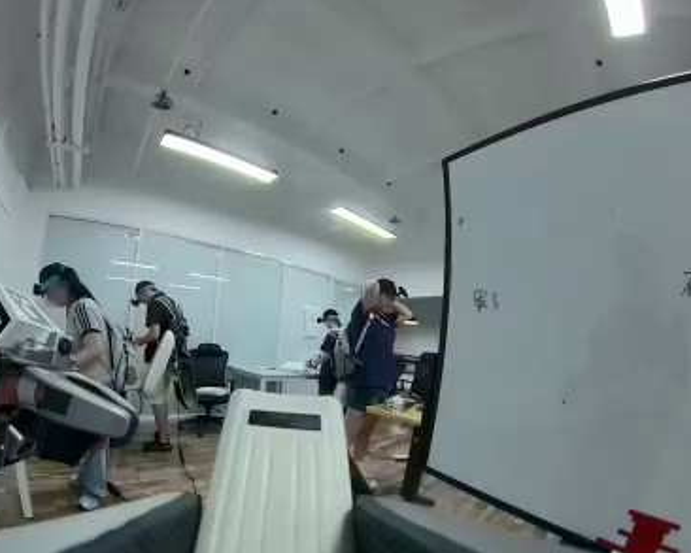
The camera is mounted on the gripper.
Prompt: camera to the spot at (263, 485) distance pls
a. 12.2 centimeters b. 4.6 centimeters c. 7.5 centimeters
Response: c

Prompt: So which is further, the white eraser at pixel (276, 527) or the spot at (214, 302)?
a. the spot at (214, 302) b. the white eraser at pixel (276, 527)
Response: a

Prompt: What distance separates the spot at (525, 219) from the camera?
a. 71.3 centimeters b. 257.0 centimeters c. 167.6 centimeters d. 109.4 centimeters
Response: a

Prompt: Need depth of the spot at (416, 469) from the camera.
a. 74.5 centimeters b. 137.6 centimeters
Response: a

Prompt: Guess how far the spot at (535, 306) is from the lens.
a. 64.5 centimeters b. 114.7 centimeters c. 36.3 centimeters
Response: a

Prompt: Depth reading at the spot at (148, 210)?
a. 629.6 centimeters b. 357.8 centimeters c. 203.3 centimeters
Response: b

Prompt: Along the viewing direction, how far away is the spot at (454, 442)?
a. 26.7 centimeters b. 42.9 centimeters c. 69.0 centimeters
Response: c

